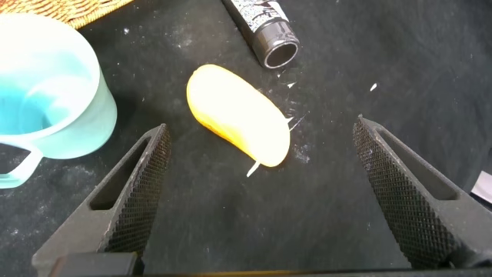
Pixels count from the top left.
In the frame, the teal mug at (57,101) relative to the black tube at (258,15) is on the left.
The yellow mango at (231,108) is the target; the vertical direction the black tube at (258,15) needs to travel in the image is down.
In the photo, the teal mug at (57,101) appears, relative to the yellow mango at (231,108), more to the left.
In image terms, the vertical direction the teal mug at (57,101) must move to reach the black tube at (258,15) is up.
